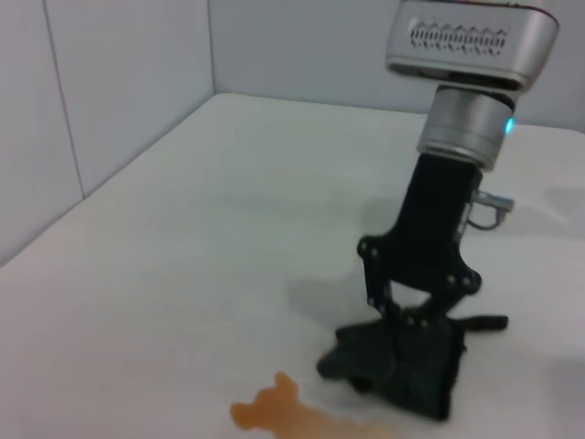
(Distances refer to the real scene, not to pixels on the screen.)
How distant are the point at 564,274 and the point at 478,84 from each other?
29.1 centimetres

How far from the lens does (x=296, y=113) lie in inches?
35.38

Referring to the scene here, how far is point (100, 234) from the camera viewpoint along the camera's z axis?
0.593m

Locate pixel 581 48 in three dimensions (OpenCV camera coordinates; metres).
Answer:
(0.422, -0.249, 0.802)

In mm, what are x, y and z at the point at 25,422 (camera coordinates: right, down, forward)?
(-183, 141, 393)

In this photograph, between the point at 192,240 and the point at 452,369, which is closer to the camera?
the point at 452,369

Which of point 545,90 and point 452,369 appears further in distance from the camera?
point 545,90

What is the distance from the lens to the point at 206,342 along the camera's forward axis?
462mm

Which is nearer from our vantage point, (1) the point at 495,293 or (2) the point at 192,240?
(1) the point at 495,293

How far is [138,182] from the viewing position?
691mm

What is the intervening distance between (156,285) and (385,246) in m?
0.232

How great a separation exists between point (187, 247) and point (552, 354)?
1.149ft

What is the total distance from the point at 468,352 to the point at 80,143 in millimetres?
459

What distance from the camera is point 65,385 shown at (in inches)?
16.63

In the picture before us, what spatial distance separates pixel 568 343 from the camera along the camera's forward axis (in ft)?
1.549

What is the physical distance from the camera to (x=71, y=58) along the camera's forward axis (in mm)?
588

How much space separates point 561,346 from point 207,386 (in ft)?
0.963

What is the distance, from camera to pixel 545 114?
87.2 cm

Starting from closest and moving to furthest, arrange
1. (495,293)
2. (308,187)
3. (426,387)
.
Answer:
(426,387), (495,293), (308,187)

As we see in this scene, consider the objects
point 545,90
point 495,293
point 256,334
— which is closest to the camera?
point 256,334

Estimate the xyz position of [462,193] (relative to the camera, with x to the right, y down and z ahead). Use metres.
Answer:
(0.117, -0.019, 0.372)

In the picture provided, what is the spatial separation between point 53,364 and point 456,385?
0.313 meters

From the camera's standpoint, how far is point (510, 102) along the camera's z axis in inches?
14.52
